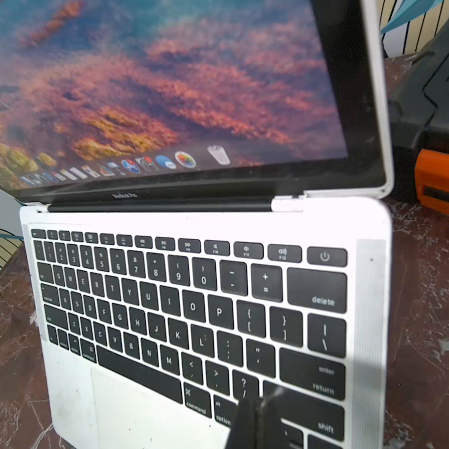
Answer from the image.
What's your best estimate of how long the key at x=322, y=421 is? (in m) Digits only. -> 0.033
